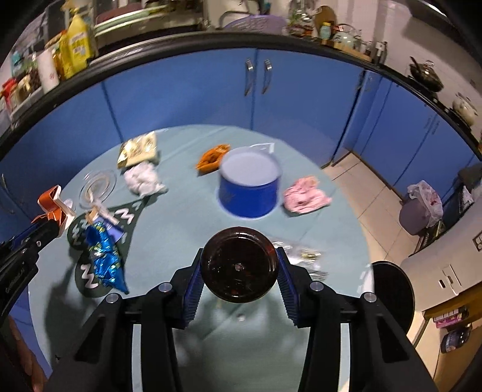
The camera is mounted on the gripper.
Input: Would the NumPy slice img[:, img.shape[1] // 2:] include the blue foil wrapper?
Output: no
Input: Swinging the camera left or right would put the blue foil wrapper closer to the centre of view. Which is it?
Output: left
